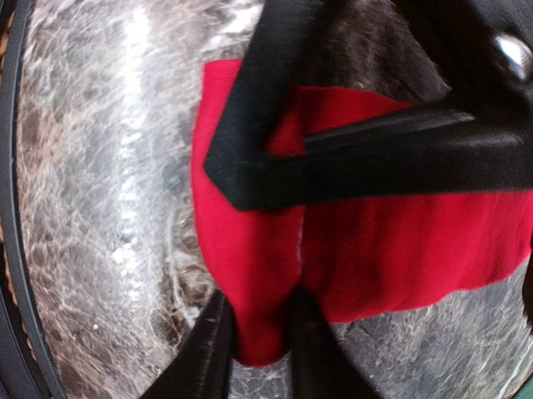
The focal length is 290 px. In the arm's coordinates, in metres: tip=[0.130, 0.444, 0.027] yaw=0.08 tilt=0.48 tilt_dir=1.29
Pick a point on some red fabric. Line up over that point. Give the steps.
Red fabric: at (372, 257)
Spot straight below the gripper: (261, 301)
Gap right in the image ≈ 0.039 m
Gap up in the image ≈ 0.010 m
Image right, in the arm's axes = (cos(yaw), sin(yaw)) = (cos(0.08), sin(0.08)) = (0.997, 0.080)
Image up, in the arm's axes = (-sin(yaw), cos(yaw)) = (-0.080, 0.997)
Move = gap right × image right + gap up × image up = 0.039 × (0.997, 0.080) + 0.010 × (-0.080, 0.997) = (0.038, 0.013) m
New position = tip + move = (0.130, 0.444) + (0.038, 0.013) = (0.168, 0.457) m
Distance to move = √(0.038² + 0.013²) = 0.040 m
Lined up before moving (within 0.02 m)? 0.040 ≥ 0.02, so no
